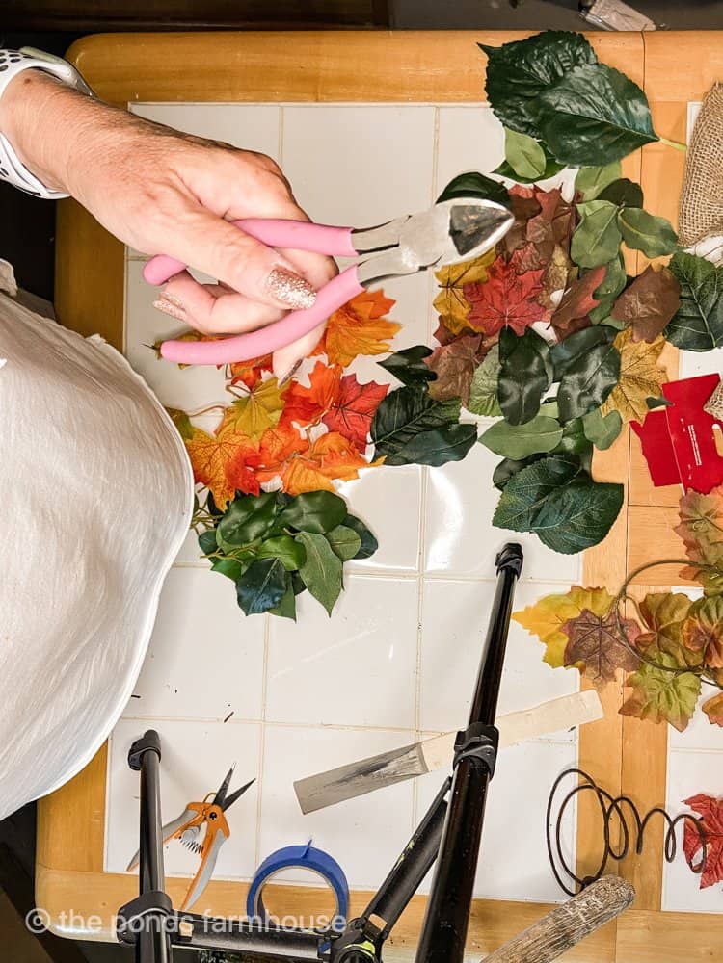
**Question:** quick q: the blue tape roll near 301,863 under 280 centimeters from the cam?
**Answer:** yes

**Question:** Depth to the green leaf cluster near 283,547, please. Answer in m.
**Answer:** 1.154 meters

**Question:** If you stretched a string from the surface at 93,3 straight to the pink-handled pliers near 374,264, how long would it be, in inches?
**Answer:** 26.7 inches

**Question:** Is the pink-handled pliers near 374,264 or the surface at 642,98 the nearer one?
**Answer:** the pink-handled pliers near 374,264

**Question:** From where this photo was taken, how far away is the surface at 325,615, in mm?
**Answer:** 1158 millimeters

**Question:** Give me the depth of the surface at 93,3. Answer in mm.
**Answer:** 1271 millimeters

